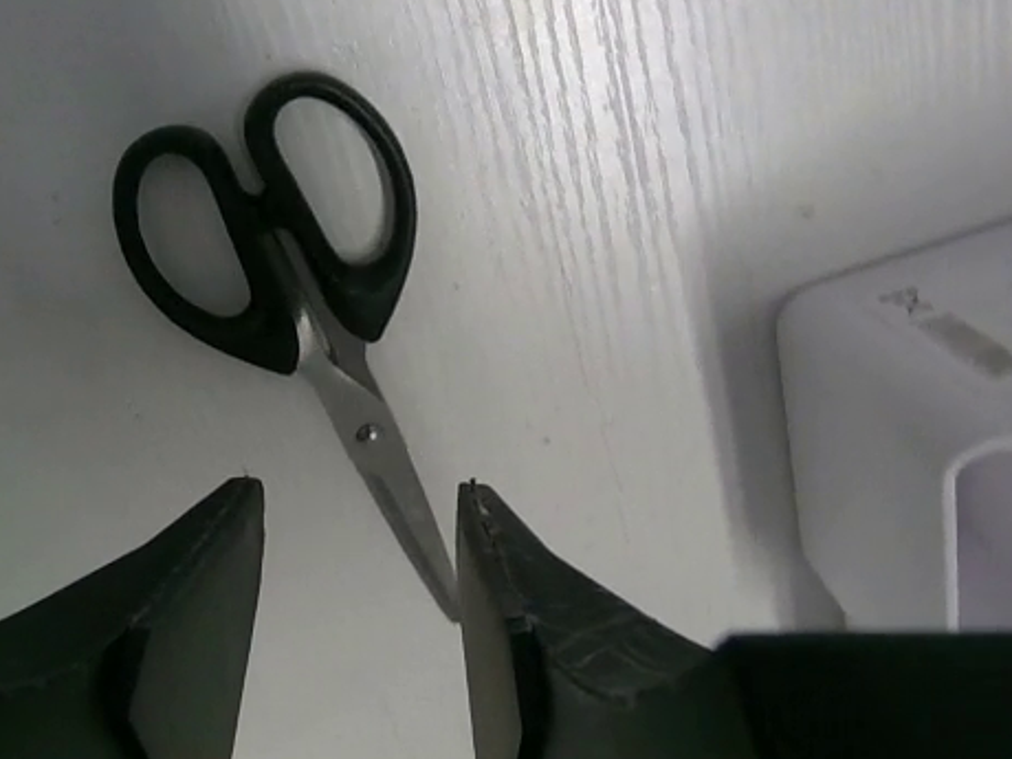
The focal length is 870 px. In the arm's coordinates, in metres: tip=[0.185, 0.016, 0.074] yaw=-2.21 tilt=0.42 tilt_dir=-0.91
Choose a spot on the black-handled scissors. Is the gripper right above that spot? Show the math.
Black-handled scissors: pixel (276, 254)
Where the gripper would land: (334, 343)
Offset right in the picture ≈ -0.013 m
Offset up in the picture ≈ 0.024 m
Picture right, in the arm's axes = (cos(yaw), sin(yaw)) = (cos(-2.21), sin(-2.21)) = (-0.597, -0.803)
Picture up, in the arm's axes = (-sin(yaw), cos(yaw)) = (0.803, -0.597)
Move = offset right × picture right + offset up × picture up = -0.013 × (-0.597, -0.803) + 0.024 × (0.803, -0.597) = (0.027, -0.004) m
Goal = tip + move = (0.185, 0.016) + (0.027, -0.004) = (0.212, 0.012) m
Length of the move = √(0.027² + (-0.004)²) = 0.027 m
Lined up (within 0.02 m)? 0.027 ≥ 0.02, so no
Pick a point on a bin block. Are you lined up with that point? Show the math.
Bin block: pixel (931, 390)
Where the gripper would land: (334, 343)
Offset right in the picture ≈ 0.109 m
Offset up in the picture ≈ 0.010 m (measured parallel to the ground, though from here the point appears below the landing spot)
Picture right, in the arm's axes = (cos(yaw), sin(yaw)) = (cos(-2.21), sin(-2.21)) = (-0.597, -0.803)
Picture up, in the arm's axes = (-sin(yaw), cos(yaw)) = (0.803, -0.597)
Move = offset right × picture right + offset up × picture up = 0.109 × (-0.597, -0.803) + 0.010 × (0.803, -0.597) = (-0.057, -0.093) m
Goal = tip + move = (0.185, 0.016) + (-0.057, -0.093) = (0.128, -0.077) m
Length of the move = √((-0.057)² + (-0.093)²) = 0.109 m
Lined up (within 0.02 m)? 0.109 ≥ 0.02, so no
